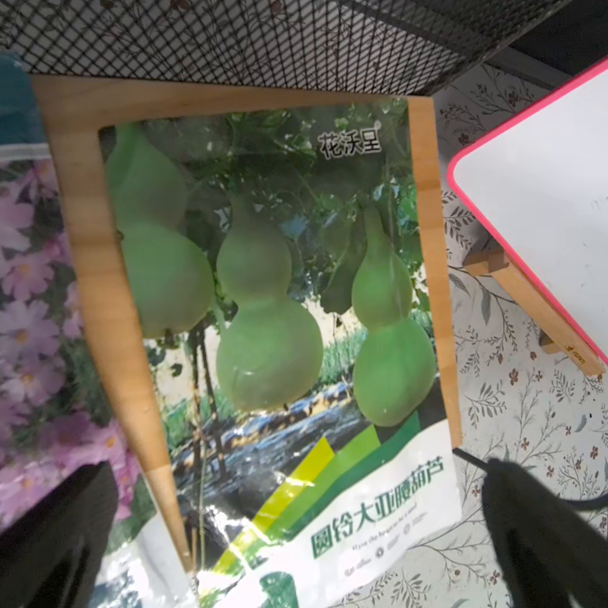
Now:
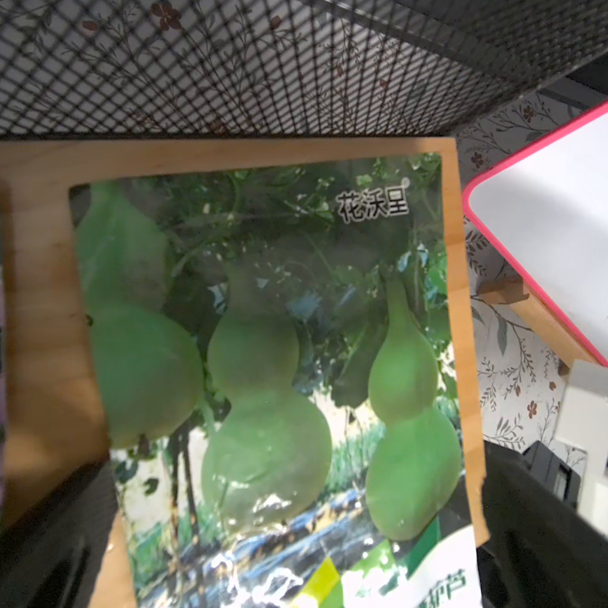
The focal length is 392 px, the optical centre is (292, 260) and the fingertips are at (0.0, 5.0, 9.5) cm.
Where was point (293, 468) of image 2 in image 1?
[291, 361]
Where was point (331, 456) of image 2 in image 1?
[322, 354]
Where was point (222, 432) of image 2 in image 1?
[231, 329]
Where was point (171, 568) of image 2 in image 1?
[196, 437]
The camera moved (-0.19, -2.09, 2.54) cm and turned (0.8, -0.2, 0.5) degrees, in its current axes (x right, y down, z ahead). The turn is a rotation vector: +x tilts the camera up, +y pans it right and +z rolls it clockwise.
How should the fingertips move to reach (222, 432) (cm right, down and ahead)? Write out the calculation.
Match in image 1: (231, 329)
Lens distortion: small
Without the rotation = (231, 329) rotated by (-0.8, 0.2, -0.5) degrees = (233, 335)
Shift in y = 335 − 432 = -97 px
Pixels from centre = 335 − 260 = 75 px
Depth = (focal length × move down − pixels from centre × move ahead) / shift = (392 × (-2.09) − 75 × 2.54) / (-97) = (-819.28 − 190.5) / (-97) = -1009.78 / (-97) = 10.4 cm
Right of the camera ≈ -1.9 cm
Down from the camera ≈ 4.3 cm
Offset = (right, down, depth) − fingertips = (-1.9, 4.3, 10.4) − (0.0, 5.0, 9.5) = (-1.9, -0.7, 0.9) cm
Would closing now pinch that exact spot? maybe
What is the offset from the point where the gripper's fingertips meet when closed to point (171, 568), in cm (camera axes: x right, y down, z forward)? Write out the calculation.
Match in image 1: (196, 437)
Lens distortion: small
Without the rotation = (196, 437) rotated by (-0.8, 0.2, -0.5) degrees = (198, 444)
Shift in y = 444 − 568 = -124 px
Pixels from centre = 444 − 260 = 184 px
Depth = (focal length × move down − pixels from centre × move ahead) / shift = (392 × (-2.09) − 184 × 2.54) / (-124) = (-819.28 − 467.36) / (-124) = -1286.64 / (-124) = 10.4 cm
Right of the camera ≈ -3.2 cm
Down from the camera ≈ 7.7 cm
Offset = (right, down, depth) − fingertips = (-3.2, 7.7, 10.4) − (0.0, 5.0, 9.5) = (-3.2, 2.7, 0.9) cm
Would closing now pinch that exact spot? no
